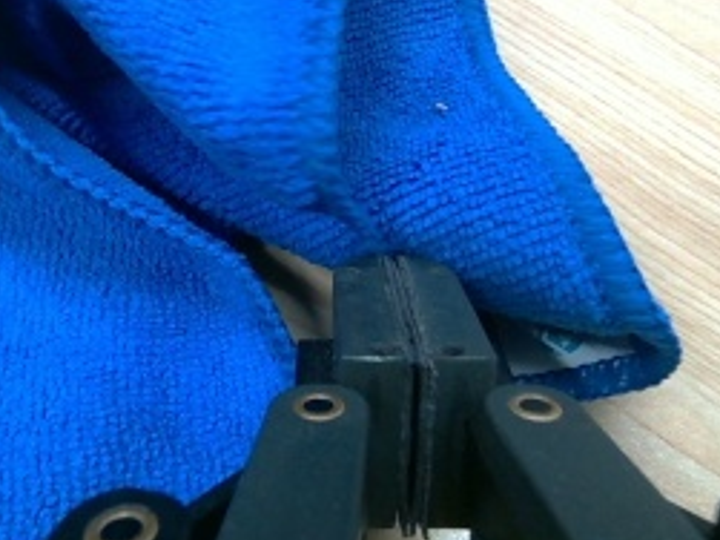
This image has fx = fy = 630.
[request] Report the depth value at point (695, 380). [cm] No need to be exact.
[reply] The depth is 12 centimeters.
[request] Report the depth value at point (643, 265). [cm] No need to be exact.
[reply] The depth is 13 centimeters.
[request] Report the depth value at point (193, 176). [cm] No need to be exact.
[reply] The depth is 10 centimeters.
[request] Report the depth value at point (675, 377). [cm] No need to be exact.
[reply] The depth is 12 centimeters.
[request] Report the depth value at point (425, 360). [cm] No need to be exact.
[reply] The depth is 7 centimeters.
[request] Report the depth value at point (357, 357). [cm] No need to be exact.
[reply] The depth is 7 centimeters.
